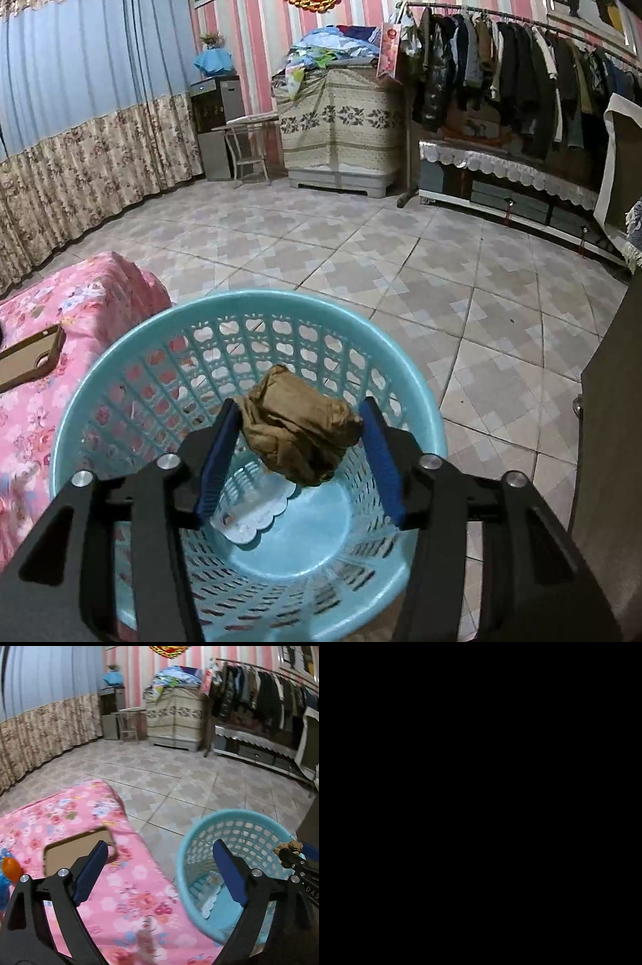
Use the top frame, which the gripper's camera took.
Question: How much distance lies between the white-and-blue packet at pixel (256, 514) and the turquoise lattice basket at pixel (419, 396), point to point, in centimetres? Number only.
Answer: 26.9

Question: Estimate the camera's range to the turquoise lattice basket at pixel (419, 396). In centimetres, please. Number only.
Answer: 15.9

Question: Less than 4.2 centimetres from the camera: is that where the crumpled brown paper wad at pixel (300, 435) is?
Answer: nope

Question: Identify the one closer to the camera: the spot at pixel (296, 209) or the white-and-blue packet at pixel (256, 514).
Answer: white-and-blue packet at pixel (256, 514)

Question: What's the z-distance of the spot at pixel (159, 320) from the camera, in centimetres? Number only.
Answer: 22.0

Question: I'm checking: the spot at pixel (512, 403) further than 200 centimetres from the camera?
Answer: nope

